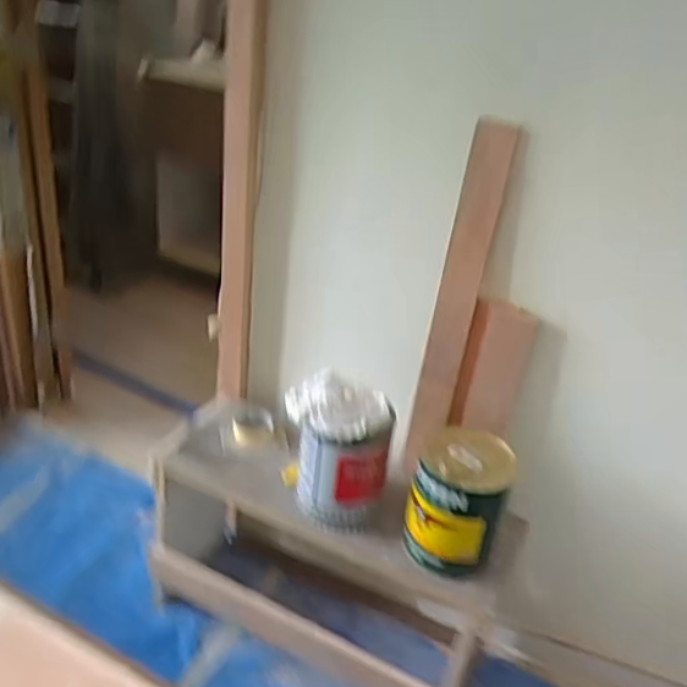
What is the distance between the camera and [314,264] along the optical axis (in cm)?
152.8

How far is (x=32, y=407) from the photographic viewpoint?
2.016 metres

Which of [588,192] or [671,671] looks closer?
[588,192]

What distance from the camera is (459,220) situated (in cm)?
119.9

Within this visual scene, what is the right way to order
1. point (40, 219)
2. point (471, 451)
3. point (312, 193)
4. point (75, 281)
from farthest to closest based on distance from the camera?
point (75, 281), point (40, 219), point (312, 193), point (471, 451)

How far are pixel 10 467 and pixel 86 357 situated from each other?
0.683m

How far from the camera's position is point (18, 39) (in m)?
1.608

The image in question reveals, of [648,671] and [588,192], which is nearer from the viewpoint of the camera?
[588,192]

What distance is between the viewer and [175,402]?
234.2cm

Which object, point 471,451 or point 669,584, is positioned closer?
point 471,451

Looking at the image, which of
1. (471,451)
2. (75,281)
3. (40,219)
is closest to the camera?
(471,451)

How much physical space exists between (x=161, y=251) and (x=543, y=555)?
1.863 meters

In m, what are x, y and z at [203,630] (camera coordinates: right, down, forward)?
(-0.298, 0.610, 1.526)

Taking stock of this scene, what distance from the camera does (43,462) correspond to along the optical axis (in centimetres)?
191.1

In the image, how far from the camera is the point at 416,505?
1.191 meters

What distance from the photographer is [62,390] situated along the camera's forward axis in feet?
6.819

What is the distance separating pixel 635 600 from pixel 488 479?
611mm

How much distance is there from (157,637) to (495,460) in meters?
0.862

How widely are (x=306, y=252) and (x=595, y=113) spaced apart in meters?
0.643

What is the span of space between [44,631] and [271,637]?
0.533 m

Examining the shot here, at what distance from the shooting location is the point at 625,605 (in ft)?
4.923

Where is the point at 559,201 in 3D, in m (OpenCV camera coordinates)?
(0.361, -0.238, 1.201)

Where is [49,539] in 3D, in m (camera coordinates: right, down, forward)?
(-0.709, 0.473, 1.731)
